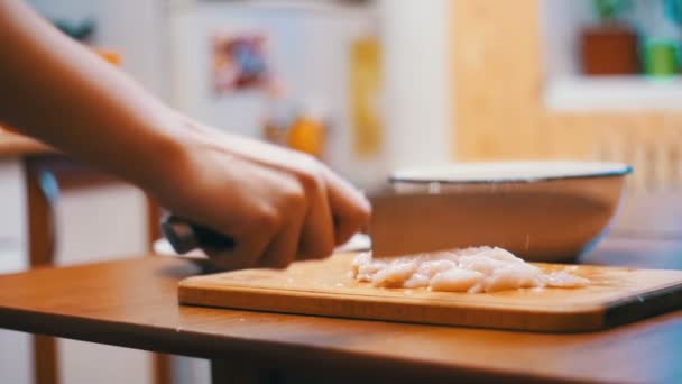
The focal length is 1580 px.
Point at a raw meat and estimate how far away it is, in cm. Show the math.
Pixel: (460, 272)
Edges: (352, 267), (588, 281)
Size in the image = √((588 − 352)² + (281 − 267)²) = 236 px
Real size ≈ 18.9 cm
Distance from the camera = focal length × real size / size in the image = 1580 × 18.9 / 236 = 126.5 cm
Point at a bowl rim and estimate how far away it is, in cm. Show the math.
Pixel: (588, 174)
Edges: (388, 179), (633, 170)
Size in the image = √((633 − 388)² + (179 − 170)²) = 245 px
Real size ≈ 23.4 cm
Distance from the camera = focal length × real size / size in the image = 1580 × 23.4 / 245 = 150.9 cm
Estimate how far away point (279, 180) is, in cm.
115.4
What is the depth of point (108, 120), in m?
1.097
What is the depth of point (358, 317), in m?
1.238
